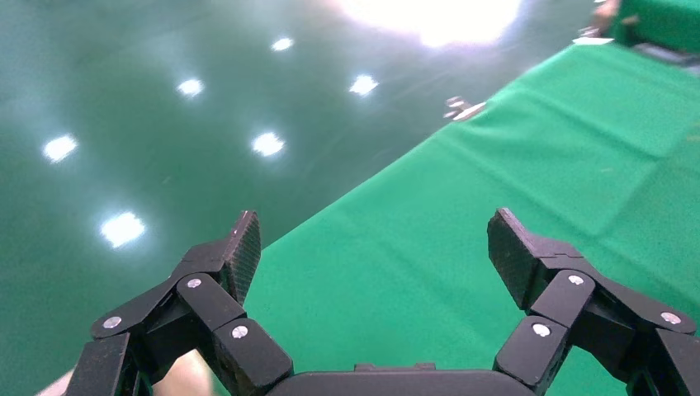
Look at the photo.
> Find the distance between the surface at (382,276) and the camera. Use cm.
Roughly 50.8 cm
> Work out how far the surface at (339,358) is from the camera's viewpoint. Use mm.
Roughly 442 mm
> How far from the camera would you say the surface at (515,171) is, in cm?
Roughly 63.0 cm
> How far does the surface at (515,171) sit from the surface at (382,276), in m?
Roughly 0.317 m
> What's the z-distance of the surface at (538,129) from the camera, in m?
Roughly 0.695 m
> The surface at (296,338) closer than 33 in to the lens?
Yep
